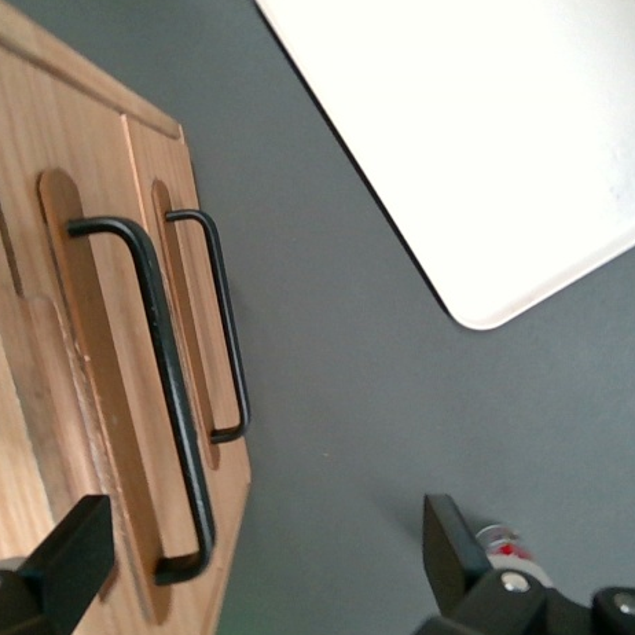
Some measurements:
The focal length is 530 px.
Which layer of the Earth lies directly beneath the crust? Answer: The mantle lies directly beneath the Earth's crust.
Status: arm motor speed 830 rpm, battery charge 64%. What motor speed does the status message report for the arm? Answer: The reported arm motor speed is 830 rpm.
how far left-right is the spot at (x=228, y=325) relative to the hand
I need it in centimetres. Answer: left by 3.7 cm
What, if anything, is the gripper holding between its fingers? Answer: Nothing
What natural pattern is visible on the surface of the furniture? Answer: Wood grain
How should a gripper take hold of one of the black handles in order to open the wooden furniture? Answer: It should close its fingers around the middle of the bar and pull gently and steadily.
